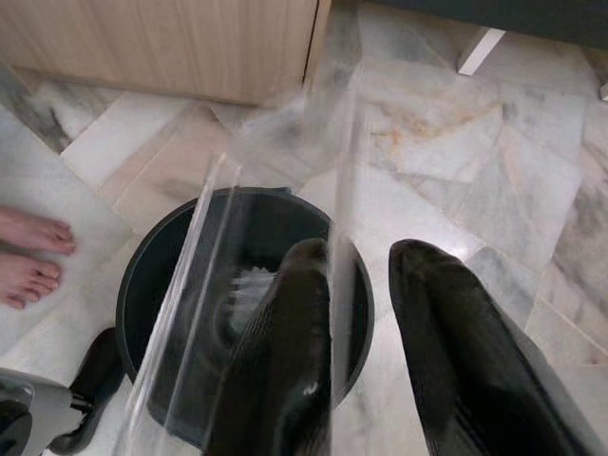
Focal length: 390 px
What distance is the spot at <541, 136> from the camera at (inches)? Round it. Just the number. 37
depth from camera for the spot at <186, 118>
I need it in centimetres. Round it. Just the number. 83
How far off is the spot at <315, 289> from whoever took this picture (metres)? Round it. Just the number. 0.07
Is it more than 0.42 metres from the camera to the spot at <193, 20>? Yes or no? Yes
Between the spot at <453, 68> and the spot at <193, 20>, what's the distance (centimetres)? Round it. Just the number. 65
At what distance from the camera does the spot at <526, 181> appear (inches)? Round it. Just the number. 35
